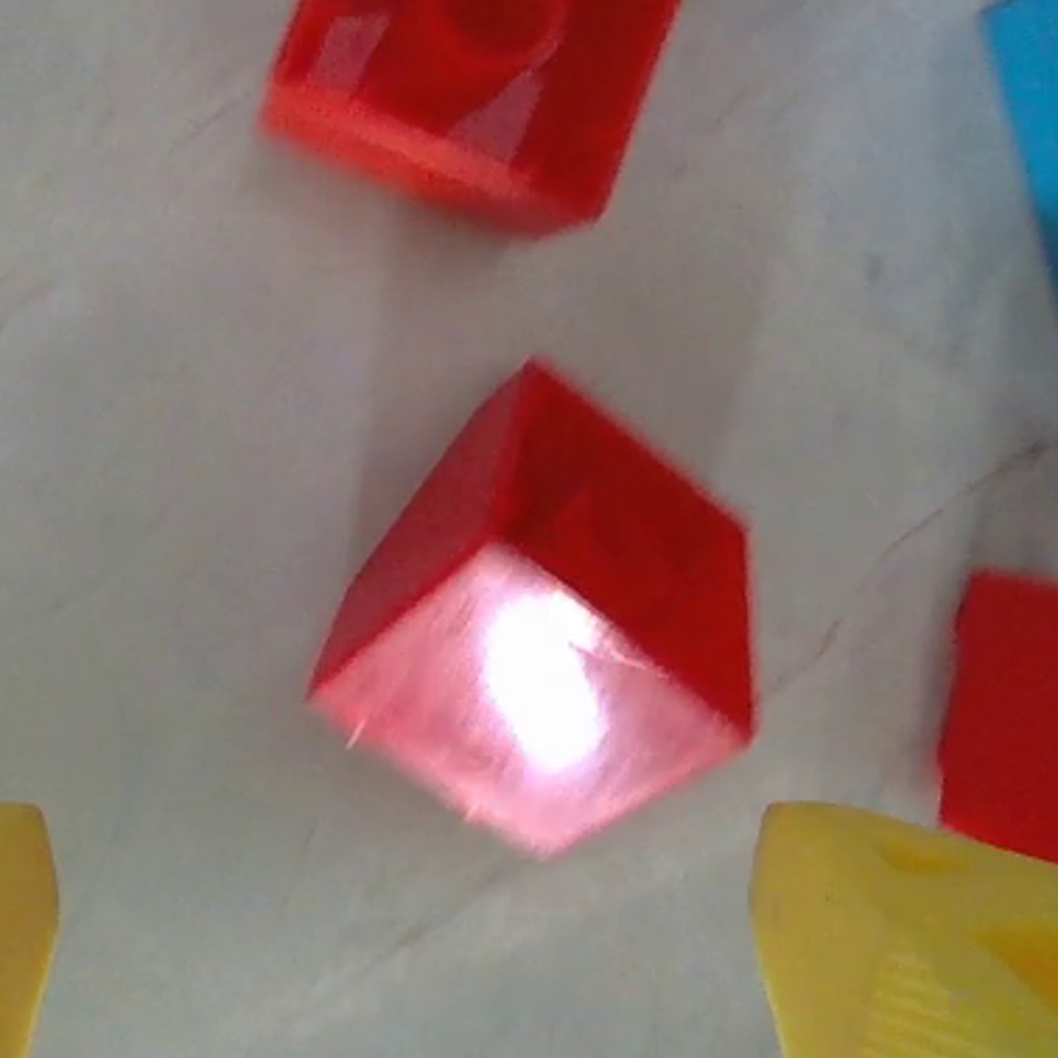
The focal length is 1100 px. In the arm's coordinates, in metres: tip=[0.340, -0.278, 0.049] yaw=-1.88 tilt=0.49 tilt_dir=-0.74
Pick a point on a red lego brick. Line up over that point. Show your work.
Red lego brick: pixel (538, 650)
Spot straight below the gripper: (345, 763)
Error right in the image ≈ 0.012 m
Error up in the image ≈ 0.018 m
Image right, in the arm's axes = (cos(yaw), sin(yaw)) = (cos(-1.88), sin(-1.88)) = (-0.304, -0.953)
Image up, in the arm's axes = (-sin(yaw), cos(yaw)) = (0.953, -0.304)
Move = error right · image right + error up · image up = 0.012 · (-0.304, -0.953) + 0.018 · (0.953, -0.304) = (0.014, -0.017) m
Target = tip + move = (0.340, -0.278) + (0.014, -0.017) = (0.354, -0.295) m
Length of the move = √(0.014² + (-0.017)²) = 0.022 m
Lined up before moving (within 0.02 m)? 0.022 ≥ 0.02, so no
